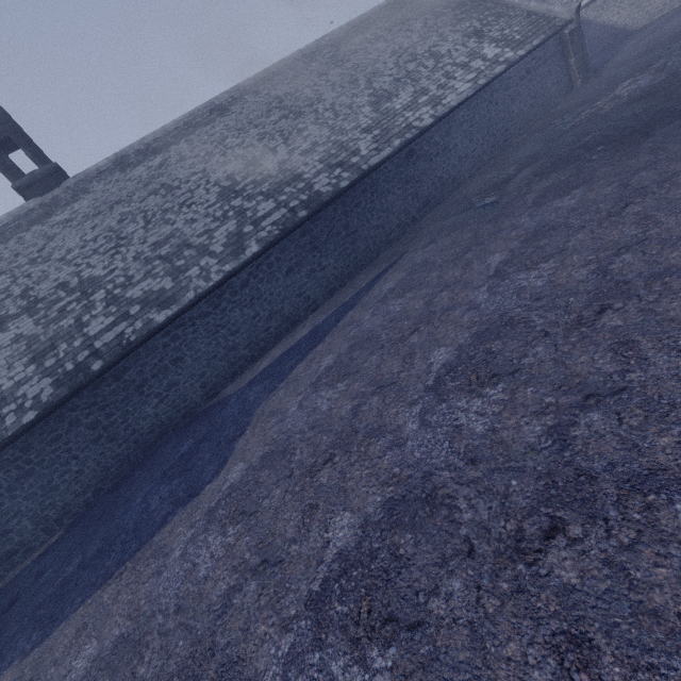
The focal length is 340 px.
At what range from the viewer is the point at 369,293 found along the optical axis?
10.9 m

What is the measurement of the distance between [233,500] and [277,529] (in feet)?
5.12

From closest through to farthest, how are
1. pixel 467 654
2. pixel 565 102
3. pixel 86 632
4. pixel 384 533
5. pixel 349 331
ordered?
1. pixel 467 654
2. pixel 384 533
3. pixel 86 632
4. pixel 349 331
5. pixel 565 102

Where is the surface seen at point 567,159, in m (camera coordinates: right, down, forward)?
(6.92, -5.52, 10.37)

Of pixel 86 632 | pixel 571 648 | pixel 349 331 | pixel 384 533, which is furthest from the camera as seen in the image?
pixel 349 331

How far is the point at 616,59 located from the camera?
17.7m

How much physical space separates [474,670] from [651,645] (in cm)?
125

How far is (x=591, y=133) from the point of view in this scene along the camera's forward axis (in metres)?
11.0

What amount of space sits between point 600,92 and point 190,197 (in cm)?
1745

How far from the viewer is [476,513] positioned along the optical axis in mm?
3645

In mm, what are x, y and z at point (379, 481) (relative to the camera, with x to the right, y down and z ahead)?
(538, 1952, 4715)

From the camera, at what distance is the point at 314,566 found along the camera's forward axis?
4.24 metres

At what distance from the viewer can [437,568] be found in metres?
3.43

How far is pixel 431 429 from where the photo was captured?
493cm

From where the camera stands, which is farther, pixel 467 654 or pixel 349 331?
pixel 349 331

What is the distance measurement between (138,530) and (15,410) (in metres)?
5.38

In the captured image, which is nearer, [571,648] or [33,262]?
[571,648]

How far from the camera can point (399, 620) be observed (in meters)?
3.26

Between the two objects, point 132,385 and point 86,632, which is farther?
point 132,385

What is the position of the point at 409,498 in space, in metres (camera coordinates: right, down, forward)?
(0.86, 1.97, 4.24)

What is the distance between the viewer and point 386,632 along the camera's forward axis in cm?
324

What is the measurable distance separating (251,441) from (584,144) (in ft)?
42.7

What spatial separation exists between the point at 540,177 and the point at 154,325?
41.2ft
